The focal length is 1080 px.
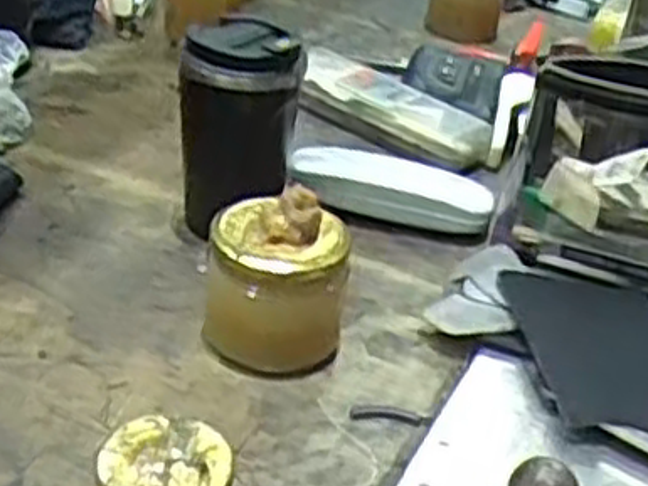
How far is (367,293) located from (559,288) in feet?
0.441

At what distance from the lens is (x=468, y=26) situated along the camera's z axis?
1.184m

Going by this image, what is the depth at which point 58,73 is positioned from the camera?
1.007 m

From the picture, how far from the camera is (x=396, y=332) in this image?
0.707 m

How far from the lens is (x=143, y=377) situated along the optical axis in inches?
25.14

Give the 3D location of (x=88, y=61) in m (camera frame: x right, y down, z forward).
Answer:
(-0.224, -0.173, 1.030)

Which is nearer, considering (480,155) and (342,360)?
(342,360)

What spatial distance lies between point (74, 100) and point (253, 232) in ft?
1.263

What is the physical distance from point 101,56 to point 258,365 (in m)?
0.492

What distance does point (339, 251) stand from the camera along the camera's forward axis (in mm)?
642

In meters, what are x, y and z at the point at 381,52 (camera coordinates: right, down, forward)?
(0.061, -0.202, 1.148)

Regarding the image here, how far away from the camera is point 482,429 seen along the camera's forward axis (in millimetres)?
623

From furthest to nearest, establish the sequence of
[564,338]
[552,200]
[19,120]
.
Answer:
1. [19,120]
2. [552,200]
3. [564,338]

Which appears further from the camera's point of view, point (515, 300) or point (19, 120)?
point (19, 120)

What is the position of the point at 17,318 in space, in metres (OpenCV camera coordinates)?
(-0.190, 0.047, 0.671)

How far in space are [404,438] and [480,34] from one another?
681 millimetres

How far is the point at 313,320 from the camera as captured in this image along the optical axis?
0.646 m

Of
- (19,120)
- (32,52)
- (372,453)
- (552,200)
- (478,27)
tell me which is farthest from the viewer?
(478,27)

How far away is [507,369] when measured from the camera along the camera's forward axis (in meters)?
0.678

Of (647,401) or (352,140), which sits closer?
(647,401)

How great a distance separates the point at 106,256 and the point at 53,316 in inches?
3.01

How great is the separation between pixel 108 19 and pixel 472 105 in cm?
39.7

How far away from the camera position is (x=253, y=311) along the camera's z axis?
0.633 metres
